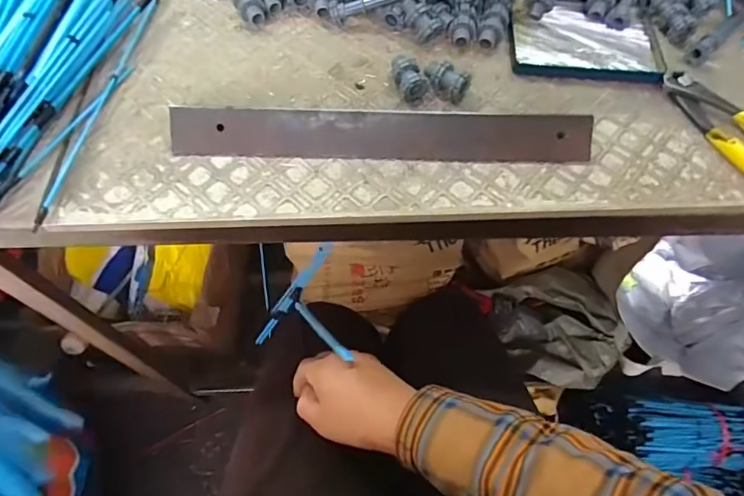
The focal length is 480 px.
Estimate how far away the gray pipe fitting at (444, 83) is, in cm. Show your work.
Edge pixels: (425, 68), (465, 93)
Physical size ≈ 4.0 cm
Size in pixels = sqrt((465 - 425)^2 + (93 - 68)^2) = 47 px
Distance from the camera = focal length * physical size / size in pixels = 480 * 4.0 / 47 = 40.9 cm
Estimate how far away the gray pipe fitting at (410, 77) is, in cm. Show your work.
Edge pixels: (395, 57), (422, 101)
Physical size ≈ 4.3 cm
Size in pixels = sqrt((422 - 395)^2 + (101 - 57)^2) = 52 px
Distance from the camera = focal length * physical size / size in pixels = 480 * 4.3 / 52 = 39.7 cm
